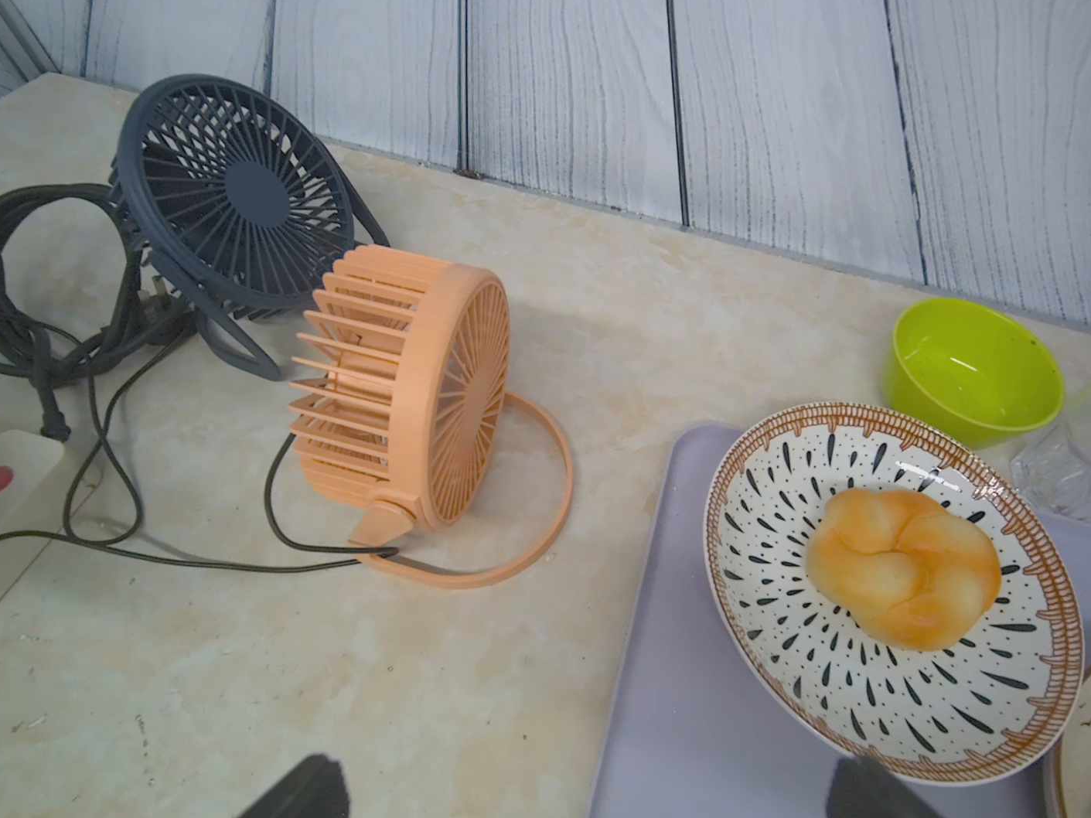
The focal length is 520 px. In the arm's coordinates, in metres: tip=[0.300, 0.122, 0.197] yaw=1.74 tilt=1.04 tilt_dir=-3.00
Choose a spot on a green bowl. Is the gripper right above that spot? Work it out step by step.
Green bowl: pixel (973, 374)
Going straight down, the gripper lands at: (571, 805)
Offset right in the picture ≈ 0.294 m
Offset up in the picture ≈ 0.262 m
Picture right, in the arm's axes = (cos(yaw), sin(yaw)) = (cos(1.74), sin(1.74)) = (-0.168, 0.986)
Picture up, in the arm's axes = (-sin(yaw), cos(yaw)) = (-0.986, -0.168)
Move = offset right × picture right + offset up × picture up = 0.294 × (-0.168, 0.986) + 0.262 × (-0.986, -0.168) = (-0.308, 0.246) m
New position = tip + move = (0.300, 0.122) + (-0.308, 0.246) = (-0.008, 0.368) m
Length of the move = √((-0.308)² + 0.246²) = 0.394 m
Lined up (within 0.02 m)? 0.394 ≥ 0.02, so no
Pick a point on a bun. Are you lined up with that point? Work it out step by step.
Bun: pixel (899, 567)
Going straight down, the gripper lands at: (571, 805)
Offset right in the picture ≈ 0.169 m
Offset up in the picture ≈ 0.101 m
Picture right, in the arm's axes = (cos(yaw), sin(yaw)) = (cos(1.74), sin(1.74)) = (-0.168, 0.986)
Picture up, in the arm's axes = (-sin(yaw), cos(yaw)) = (-0.986, -0.168)
Move = offset right × picture right + offset up × picture up = 0.169 × (-0.168, 0.986) + 0.101 × (-0.986, -0.168) = (-0.128, 0.150) m
New position = tip + move = (0.300, 0.122) + (-0.128, 0.150) = (0.172, 0.272) m
Length of the move = √((-0.128)² + 0.150²) = 0.197 m
Lined up (within 0.02 m)? 0.197 ≥ 0.02, so no
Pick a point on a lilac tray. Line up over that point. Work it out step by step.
Lilac tray: pixel (690, 742)
Going straight down, the gripper lands at: (571, 805)
Offset right in the picture ≈ 0.060 m
Offset up in the picture ≈ 0.026 m
Picture right, in the arm's axes = (cos(yaw), sin(yaw)) = (cos(1.74), sin(1.74)) = (-0.168, 0.986)
Picture up, in the arm's axes = (-sin(yaw), cos(yaw)) = (-0.986, -0.168)
Move = offset right × picture right + offset up × picture up = 0.060 × (-0.168, 0.986) + 0.026 × (-0.986, -0.168) = (-0.036, 0.055) m
New position = tip + move = (0.300, 0.122) + (-0.036, 0.055) = (0.264, 0.177) m
Length of the move = √((-0.036)² + 0.055²) = 0.066 m
Lined up to begin with (within 0.02 m)? 0.066 ≥ 0.02, so no
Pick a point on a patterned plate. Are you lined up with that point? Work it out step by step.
Patterned plate: pixel (859, 694)
Going straight down, the gripper lands at: (571, 805)
Offset right in the picture ≈ 0.148 m
Offset up in the picture ≈ 0.048 m
Picture right, in the arm's axes = (cos(yaw), sin(yaw)) = (cos(1.74), sin(1.74)) = (-0.168, 0.986)
Picture up, in the arm's axes = (-sin(yaw), cos(yaw)) = (-0.986, -0.168)
Move = offset right × picture right + offset up × picture up = 0.148 × (-0.168, 0.986) + 0.048 × (-0.986, -0.168) = (-0.072, 0.138) m
New position = tip + move = (0.300, 0.122) + (-0.072, 0.138) = (0.228, 0.260) m
Length of the move = √((-0.072)² + 0.138²) = 0.156 m
Lined up (within 0.02 m)? 0.156 ≥ 0.02, so no
